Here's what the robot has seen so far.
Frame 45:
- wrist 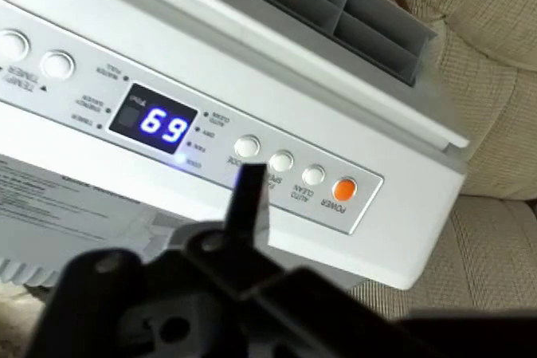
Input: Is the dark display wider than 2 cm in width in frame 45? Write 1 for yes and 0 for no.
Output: 1
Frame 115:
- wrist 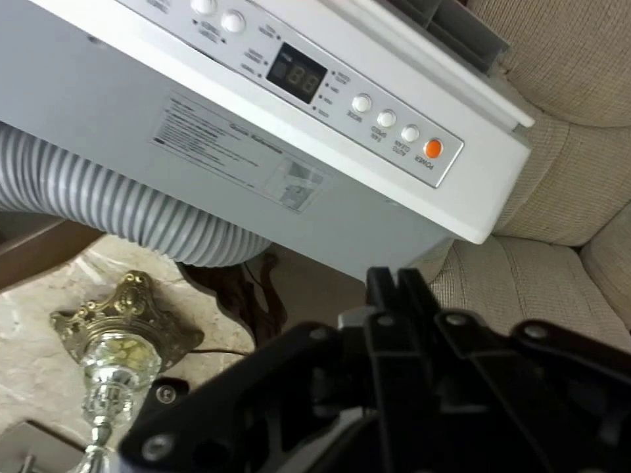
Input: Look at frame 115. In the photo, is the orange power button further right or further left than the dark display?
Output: right
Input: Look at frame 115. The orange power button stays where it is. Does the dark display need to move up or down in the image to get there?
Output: down
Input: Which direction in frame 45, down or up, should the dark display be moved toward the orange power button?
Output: down
